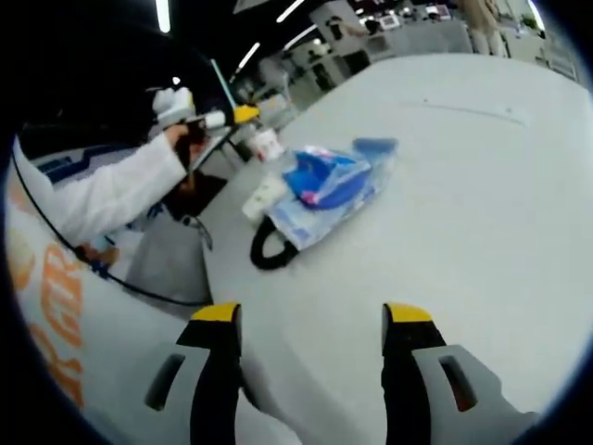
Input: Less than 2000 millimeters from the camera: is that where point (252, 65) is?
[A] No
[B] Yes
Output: A
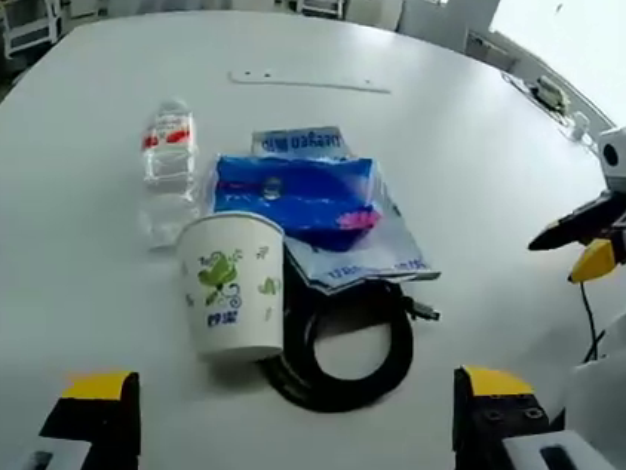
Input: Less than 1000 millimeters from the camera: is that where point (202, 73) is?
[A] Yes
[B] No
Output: A
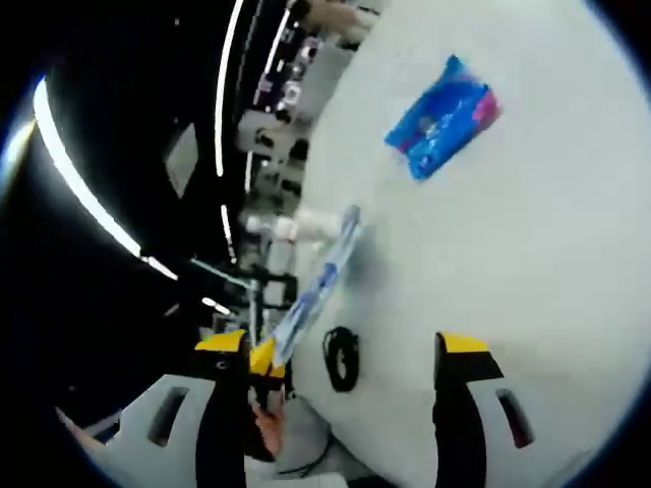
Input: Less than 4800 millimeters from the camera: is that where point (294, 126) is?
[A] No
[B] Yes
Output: B
